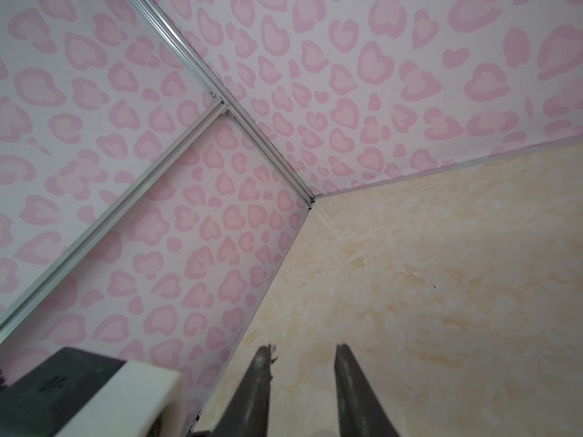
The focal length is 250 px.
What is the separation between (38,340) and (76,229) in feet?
0.664

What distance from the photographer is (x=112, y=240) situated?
1.838 ft

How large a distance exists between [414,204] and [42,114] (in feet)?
2.534

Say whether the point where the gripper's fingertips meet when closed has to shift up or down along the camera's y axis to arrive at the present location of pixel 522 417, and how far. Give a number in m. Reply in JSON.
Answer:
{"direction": "down", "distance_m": 0.136}

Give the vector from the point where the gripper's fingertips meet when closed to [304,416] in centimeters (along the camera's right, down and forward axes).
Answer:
(1.9, 24.4, 29.3)

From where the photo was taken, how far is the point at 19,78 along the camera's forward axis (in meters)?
0.492

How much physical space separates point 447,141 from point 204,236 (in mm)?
622

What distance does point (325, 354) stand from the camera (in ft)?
1.415

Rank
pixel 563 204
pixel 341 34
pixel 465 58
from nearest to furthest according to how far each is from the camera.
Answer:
pixel 563 204 < pixel 465 58 < pixel 341 34

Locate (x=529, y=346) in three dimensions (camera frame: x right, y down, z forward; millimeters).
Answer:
(267, 133, 260)

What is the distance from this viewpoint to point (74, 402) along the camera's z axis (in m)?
0.073

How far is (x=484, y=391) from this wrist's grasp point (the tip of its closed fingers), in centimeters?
30.3

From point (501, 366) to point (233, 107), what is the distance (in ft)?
2.491

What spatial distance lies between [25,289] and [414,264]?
71.7 cm

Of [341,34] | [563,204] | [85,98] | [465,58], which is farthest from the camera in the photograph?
[85,98]

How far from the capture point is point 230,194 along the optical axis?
2.394 feet

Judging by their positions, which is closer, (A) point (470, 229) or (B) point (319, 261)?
(A) point (470, 229)

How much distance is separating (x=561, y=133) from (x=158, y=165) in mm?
789

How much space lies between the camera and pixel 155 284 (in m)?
0.603

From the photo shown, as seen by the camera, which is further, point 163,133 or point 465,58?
point 163,133

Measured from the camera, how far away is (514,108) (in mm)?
399

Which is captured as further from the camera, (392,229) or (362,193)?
(362,193)

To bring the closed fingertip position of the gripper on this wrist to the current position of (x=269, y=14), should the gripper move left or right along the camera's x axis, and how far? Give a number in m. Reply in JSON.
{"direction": "left", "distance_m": 0.046}

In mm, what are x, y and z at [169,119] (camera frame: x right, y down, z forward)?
(-313, -239, 644)

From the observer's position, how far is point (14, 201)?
47.8 centimetres

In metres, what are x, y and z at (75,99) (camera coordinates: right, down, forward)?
(-0.456, -0.235, 0.538)

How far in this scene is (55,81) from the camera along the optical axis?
0.522 meters
